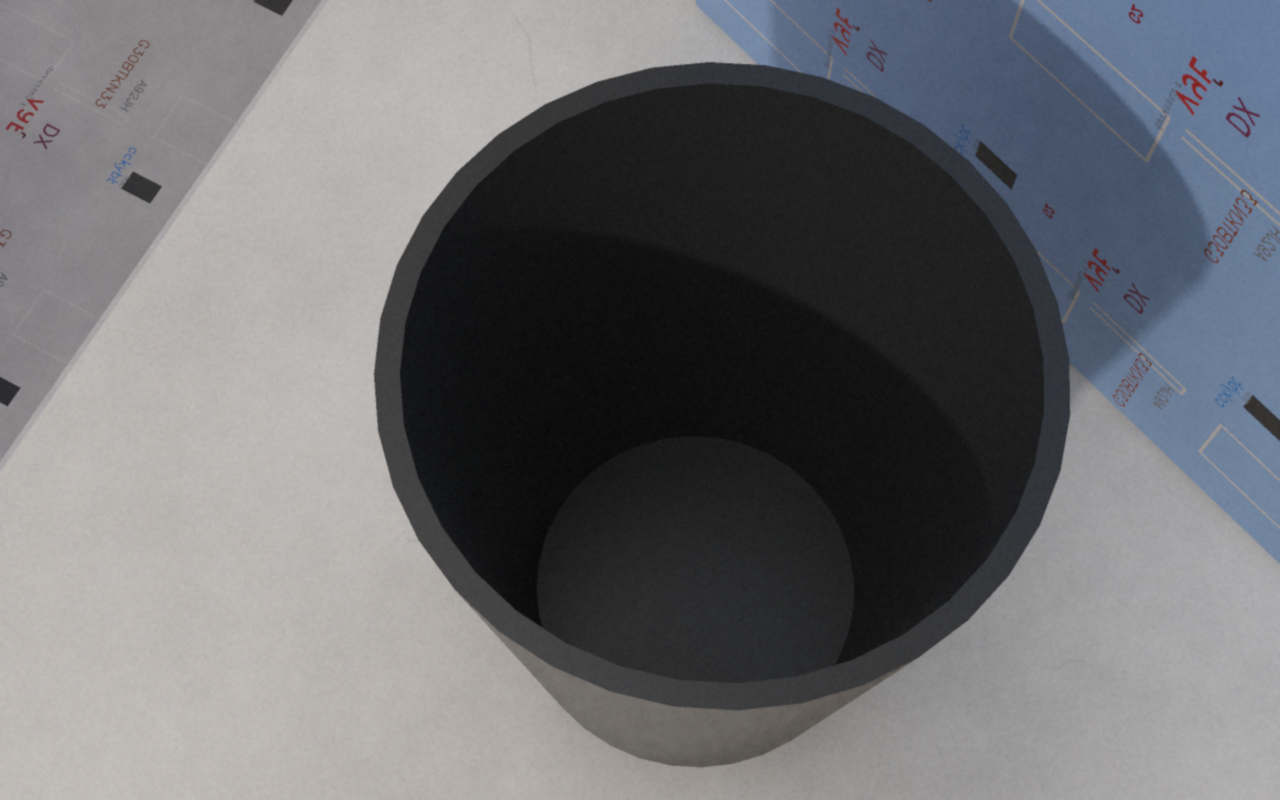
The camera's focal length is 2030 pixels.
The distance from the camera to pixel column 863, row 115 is 10 in.
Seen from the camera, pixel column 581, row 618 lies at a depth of 13 in.
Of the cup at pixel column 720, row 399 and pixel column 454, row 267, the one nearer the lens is pixel column 454, row 267.
